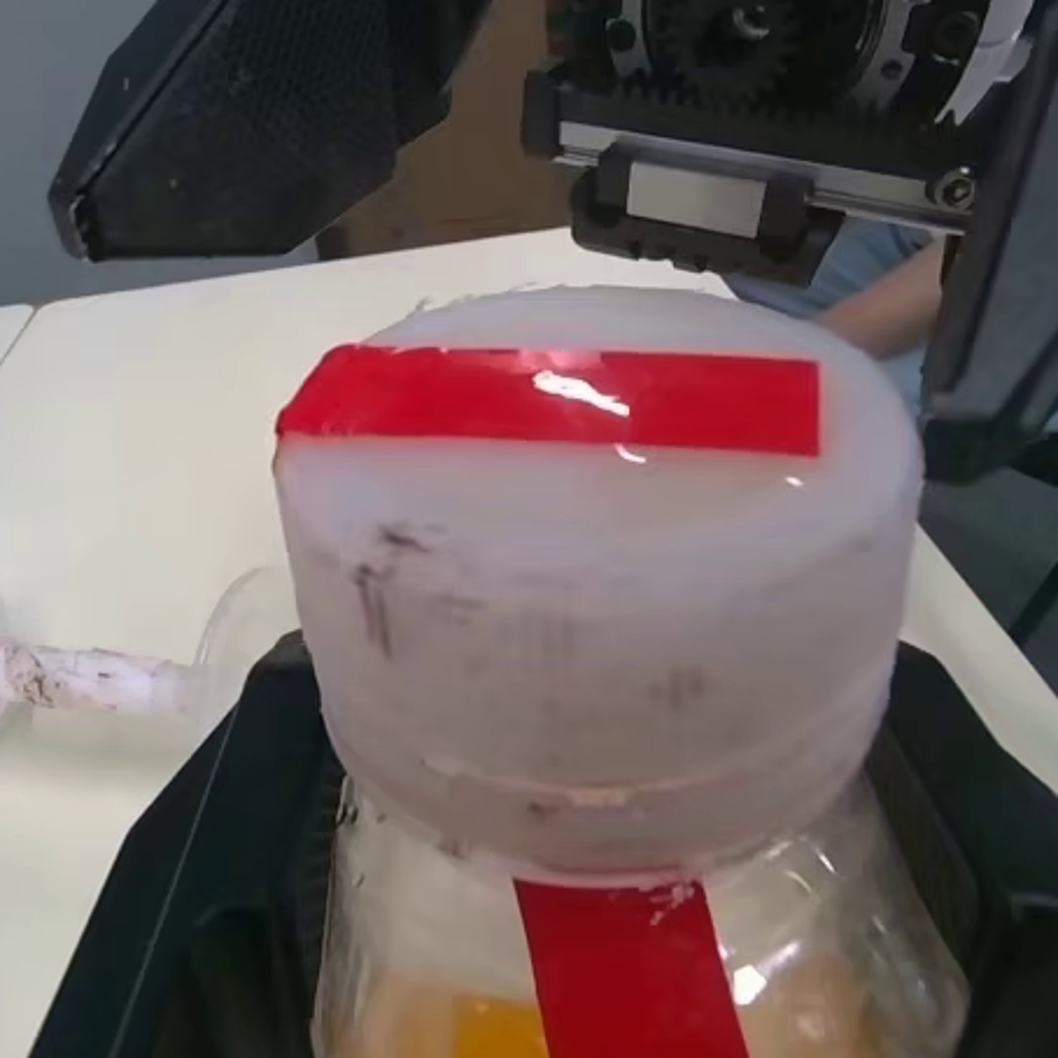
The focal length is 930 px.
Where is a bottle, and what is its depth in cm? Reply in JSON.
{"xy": [544, 907], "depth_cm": 6.1}
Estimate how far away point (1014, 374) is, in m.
0.075
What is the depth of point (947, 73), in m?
0.109
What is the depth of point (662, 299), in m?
0.071
